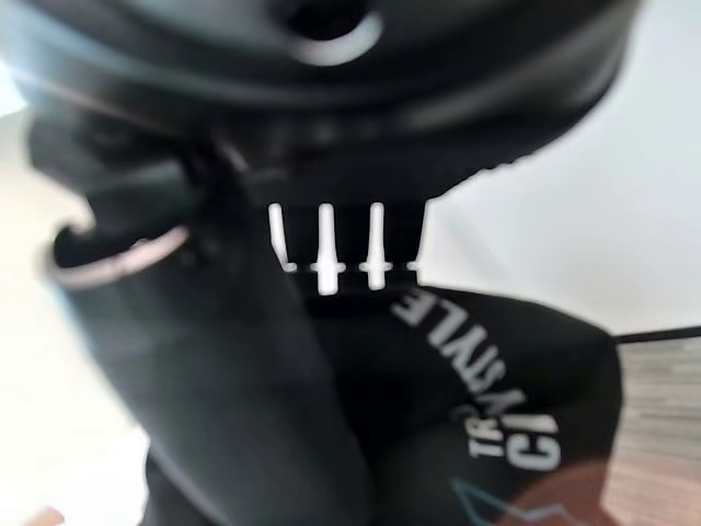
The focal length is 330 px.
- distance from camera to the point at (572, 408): 0.074 metres
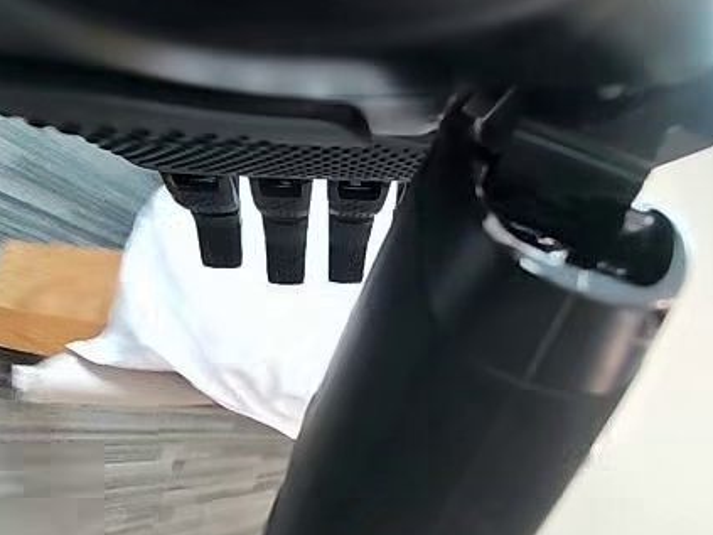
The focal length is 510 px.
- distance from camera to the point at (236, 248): 0.165 metres
